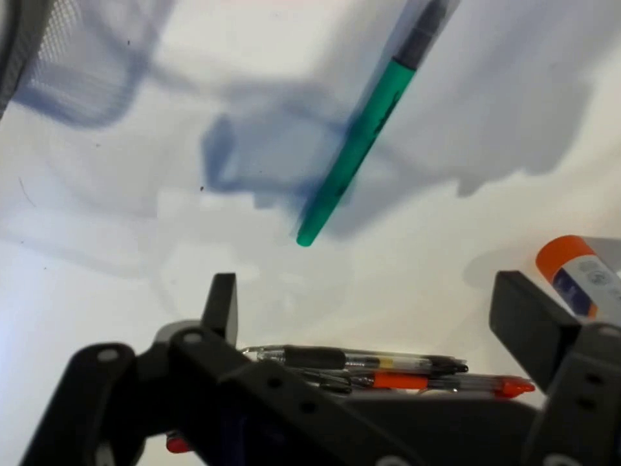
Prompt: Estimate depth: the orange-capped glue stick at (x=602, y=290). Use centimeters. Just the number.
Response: 23.0

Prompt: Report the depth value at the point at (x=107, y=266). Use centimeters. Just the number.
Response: 22.5

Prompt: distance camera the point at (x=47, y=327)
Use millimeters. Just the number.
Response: 240

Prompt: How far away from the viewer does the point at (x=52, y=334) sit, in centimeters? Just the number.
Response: 24.3

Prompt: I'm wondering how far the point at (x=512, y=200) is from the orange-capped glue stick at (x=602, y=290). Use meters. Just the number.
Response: 0.057

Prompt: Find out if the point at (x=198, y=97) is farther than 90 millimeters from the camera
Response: yes

